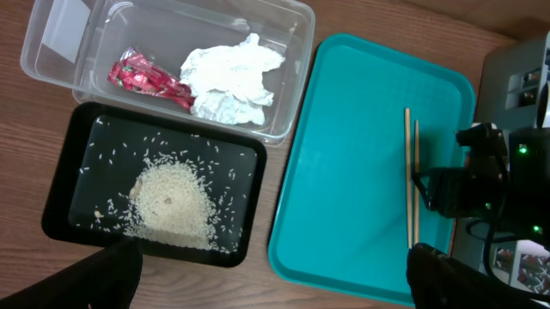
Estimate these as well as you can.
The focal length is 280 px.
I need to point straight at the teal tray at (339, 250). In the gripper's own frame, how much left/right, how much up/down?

right by 10.4 cm, down by 26.9 cm

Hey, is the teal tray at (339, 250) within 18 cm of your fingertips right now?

no

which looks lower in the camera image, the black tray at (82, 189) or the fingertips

the fingertips

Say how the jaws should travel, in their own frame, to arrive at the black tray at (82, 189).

left by 27.8 cm, down by 14.7 cm, forward by 26.6 cm

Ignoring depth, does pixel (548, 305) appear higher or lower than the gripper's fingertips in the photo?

lower

